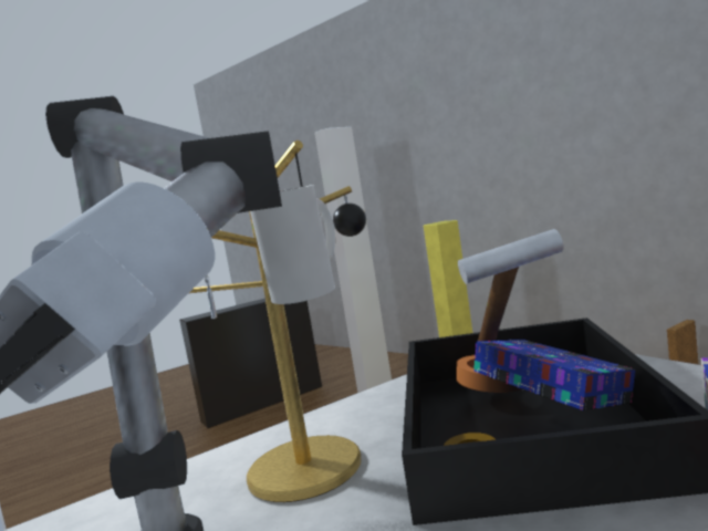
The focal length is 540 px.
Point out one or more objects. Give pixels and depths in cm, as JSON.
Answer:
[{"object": "ball", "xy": [350, 219], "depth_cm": 67.0}, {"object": "hammer", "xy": [507, 270], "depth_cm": 57.8}]

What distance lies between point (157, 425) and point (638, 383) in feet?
1.823

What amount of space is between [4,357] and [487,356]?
0.593 m

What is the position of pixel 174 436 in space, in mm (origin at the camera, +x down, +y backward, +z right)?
(163, -533, -171)

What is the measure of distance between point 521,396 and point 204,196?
0.619 meters

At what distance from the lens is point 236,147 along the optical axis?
35.3cm

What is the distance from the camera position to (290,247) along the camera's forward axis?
52.1 cm

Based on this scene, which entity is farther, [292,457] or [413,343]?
[413,343]

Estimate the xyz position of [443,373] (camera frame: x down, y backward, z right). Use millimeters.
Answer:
(183, -913, 152)

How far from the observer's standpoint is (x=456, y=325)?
87.55 inches

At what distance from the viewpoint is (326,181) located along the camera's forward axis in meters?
2.645

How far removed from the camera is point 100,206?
0.286 meters

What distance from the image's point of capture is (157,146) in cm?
40.7

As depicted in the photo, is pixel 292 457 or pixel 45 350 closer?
pixel 45 350

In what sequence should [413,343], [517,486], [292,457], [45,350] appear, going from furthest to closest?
[413,343], [292,457], [517,486], [45,350]

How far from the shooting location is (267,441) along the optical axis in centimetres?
80.1

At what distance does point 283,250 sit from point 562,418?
0.439 metres

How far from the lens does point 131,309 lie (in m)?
0.241
